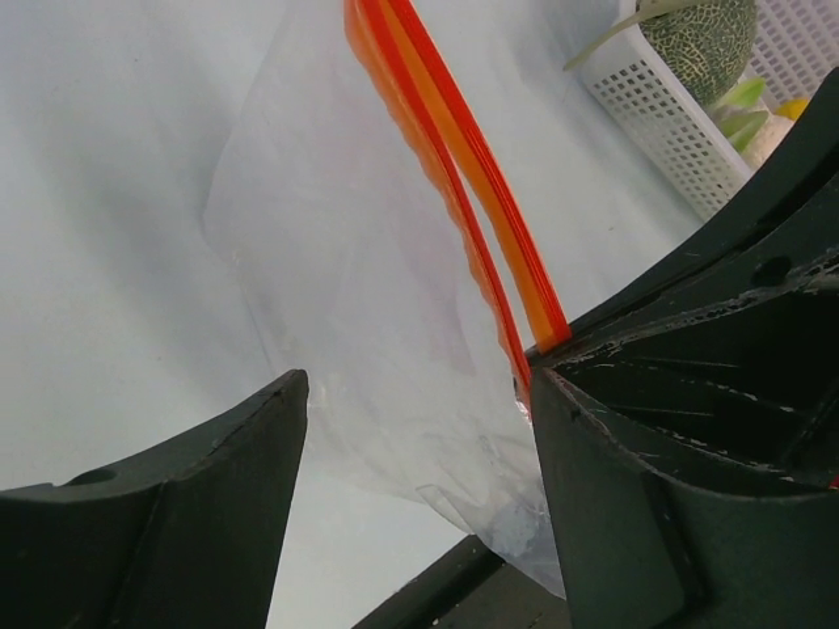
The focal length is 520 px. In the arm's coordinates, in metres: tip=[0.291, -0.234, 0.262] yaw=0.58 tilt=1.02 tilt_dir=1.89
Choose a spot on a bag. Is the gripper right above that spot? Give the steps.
Bag: at (354, 288)
Spot straight below the gripper: (286, 369)
Gap right in the image ≈ 0.051 m
Gap up in the image ≈ 0.063 m
Image right, in the arm's axes = (cos(yaw), sin(yaw)) = (cos(0.58), sin(0.58)) = (0.836, 0.548)
Image up, in the arm's axes = (-sin(yaw), cos(yaw)) = (-0.548, 0.836)
Move = gap right × image right + gap up × image up = 0.051 × (0.836, 0.548) + 0.063 × (-0.548, 0.836) = (0.008, 0.081) m
Goal = tip + move = (0.291, -0.234) + (0.008, 0.081) = (0.299, -0.153) m
Distance to move = √(0.008² + 0.081²) = 0.081 m
Lined up (within 0.02 m)? 0.081 ≥ 0.02, so no
